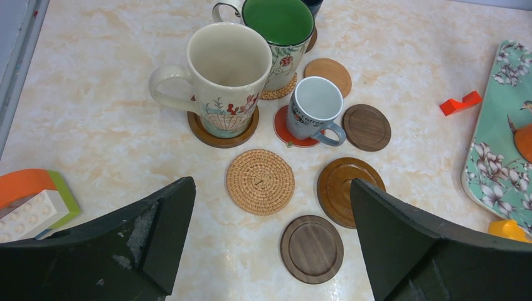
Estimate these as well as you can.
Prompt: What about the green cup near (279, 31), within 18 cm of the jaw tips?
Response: No

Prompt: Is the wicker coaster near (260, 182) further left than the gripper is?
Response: Yes

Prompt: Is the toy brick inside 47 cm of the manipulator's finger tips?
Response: Yes

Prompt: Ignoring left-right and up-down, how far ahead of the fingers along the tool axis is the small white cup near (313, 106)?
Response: About 23.0 cm

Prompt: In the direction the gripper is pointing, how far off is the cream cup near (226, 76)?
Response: About 23.9 cm

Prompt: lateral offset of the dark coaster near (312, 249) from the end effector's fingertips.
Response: 5.8 cm to the right

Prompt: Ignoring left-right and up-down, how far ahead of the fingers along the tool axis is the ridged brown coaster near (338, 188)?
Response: About 13.9 cm

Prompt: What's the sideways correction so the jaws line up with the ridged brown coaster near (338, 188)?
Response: 10.2 cm to the right

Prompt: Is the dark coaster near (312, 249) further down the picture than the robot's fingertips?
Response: Yes

